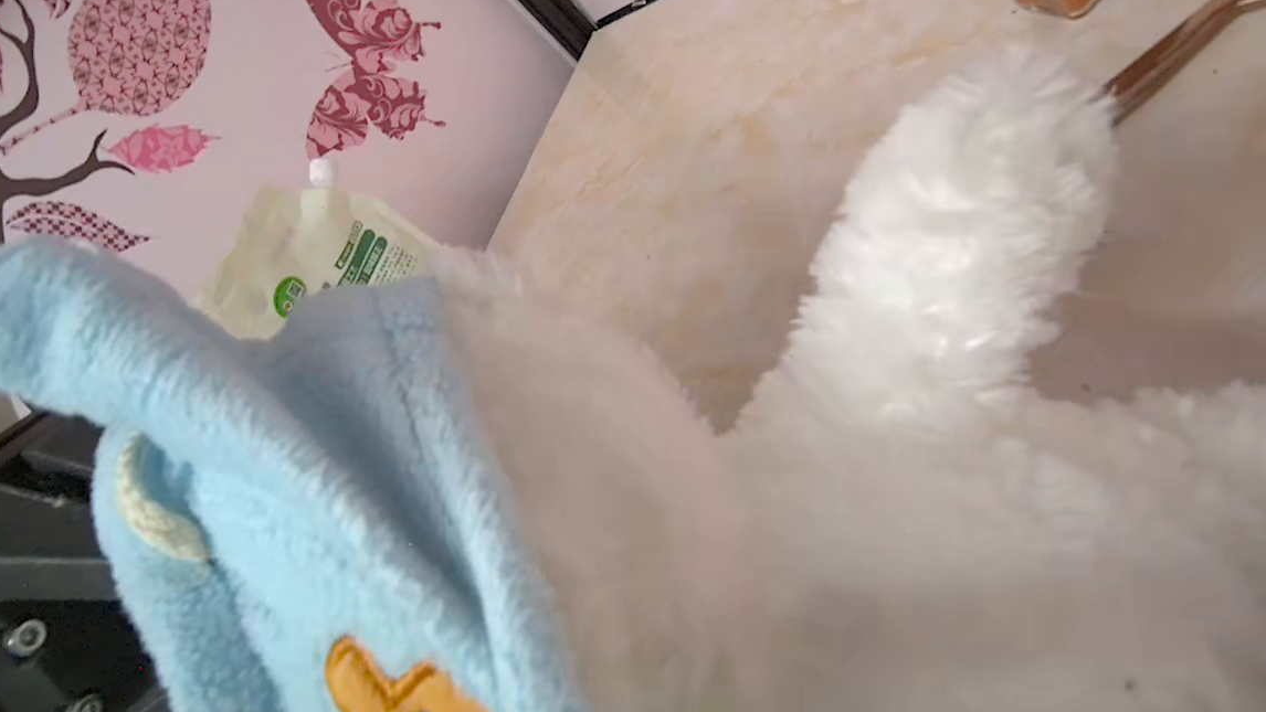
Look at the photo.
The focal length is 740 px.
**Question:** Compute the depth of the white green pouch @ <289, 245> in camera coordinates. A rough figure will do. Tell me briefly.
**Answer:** The camera is 54 centimeters from the white green pouch @ <289, 245>.

